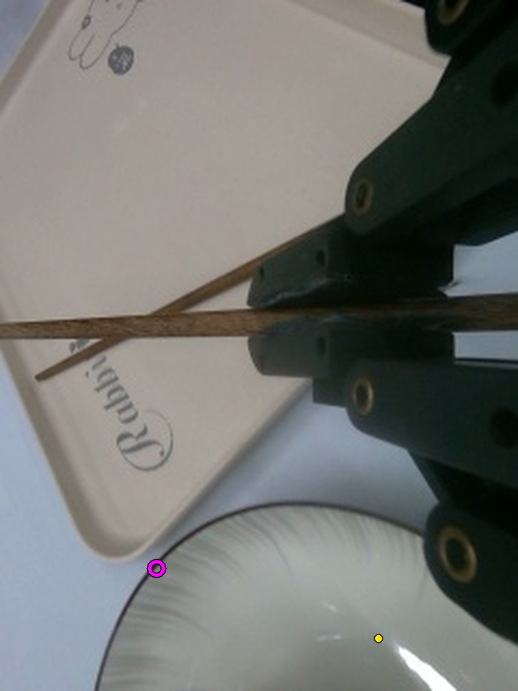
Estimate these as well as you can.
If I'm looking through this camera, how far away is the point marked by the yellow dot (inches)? 5.8 inches
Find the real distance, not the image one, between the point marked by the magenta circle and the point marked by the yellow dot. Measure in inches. 3.2 inches
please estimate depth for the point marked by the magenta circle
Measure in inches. 6.6 inches
